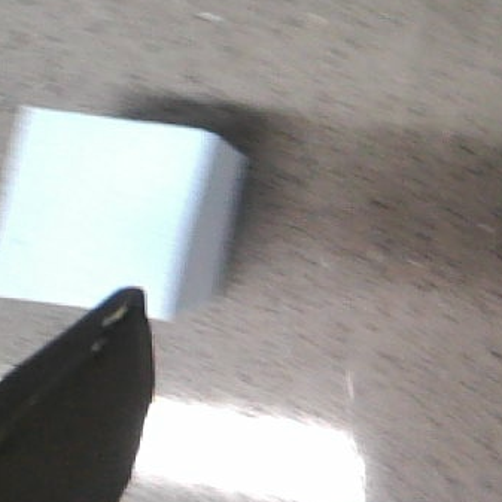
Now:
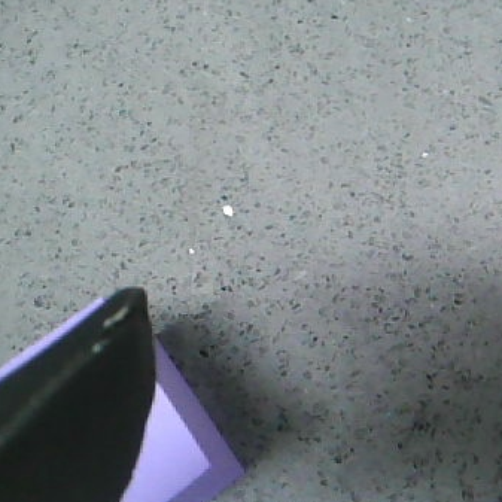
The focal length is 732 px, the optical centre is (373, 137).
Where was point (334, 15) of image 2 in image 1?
out of view
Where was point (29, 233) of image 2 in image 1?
out of view
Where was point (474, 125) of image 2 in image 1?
out of view
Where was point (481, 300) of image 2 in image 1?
out of view
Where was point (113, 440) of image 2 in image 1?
on the gripper
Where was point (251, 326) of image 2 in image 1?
out of view
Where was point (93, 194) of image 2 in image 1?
out of view
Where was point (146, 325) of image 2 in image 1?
on the gripper
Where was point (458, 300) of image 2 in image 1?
out of view
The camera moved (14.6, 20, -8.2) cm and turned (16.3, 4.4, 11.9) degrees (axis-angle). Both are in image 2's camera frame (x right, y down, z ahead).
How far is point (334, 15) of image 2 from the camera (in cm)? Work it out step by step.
Match in image 1: out of view, so can't triangulate
Estimated depth: about 33.6 cm
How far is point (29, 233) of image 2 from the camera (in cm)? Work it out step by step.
Match in image 1: out of view, so can't triangulate
Estimated depth: about 29.1 cm
